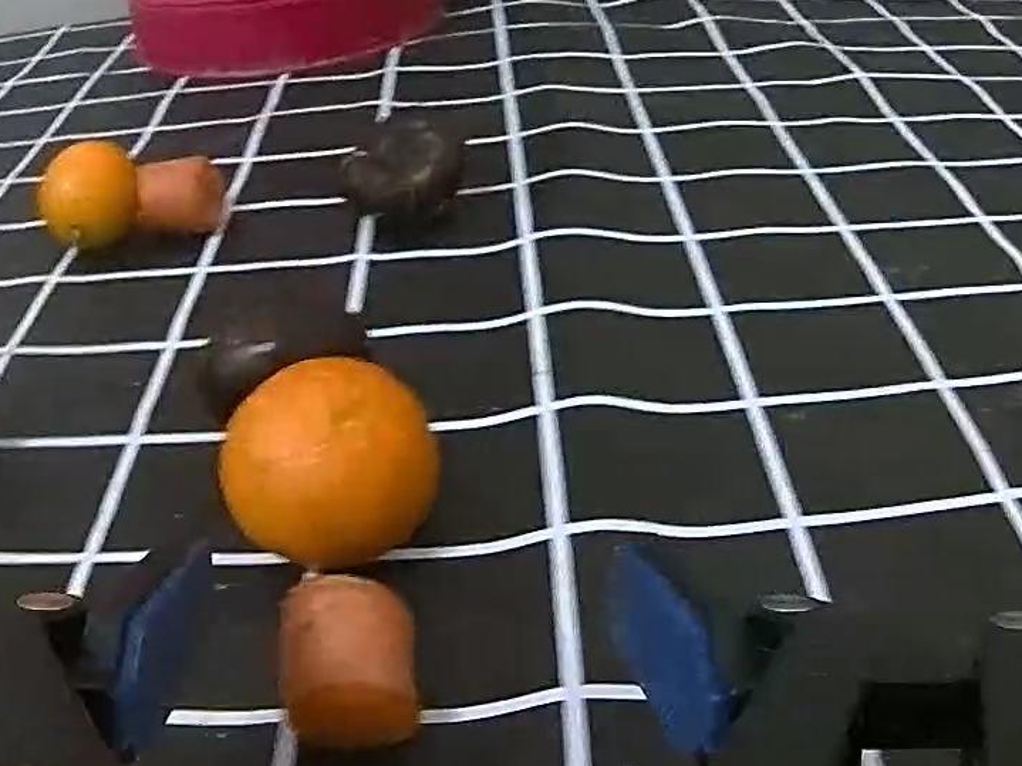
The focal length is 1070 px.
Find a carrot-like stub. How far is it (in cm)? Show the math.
Pixel: (351, 662)
Edge pixels: (277, 662), (415, 662)
Span in the image = 415 - 277 = 138 px
Real span ≈ 2.1 cm
Distance = focal length × real span / span in the image = 1070 × 2.1 / 138 = 16.3 cm
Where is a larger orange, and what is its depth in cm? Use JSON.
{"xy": [330, 464], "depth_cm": 18.2}
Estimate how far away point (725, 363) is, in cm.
24.2
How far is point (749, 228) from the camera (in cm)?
29.7
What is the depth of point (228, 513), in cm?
21.3
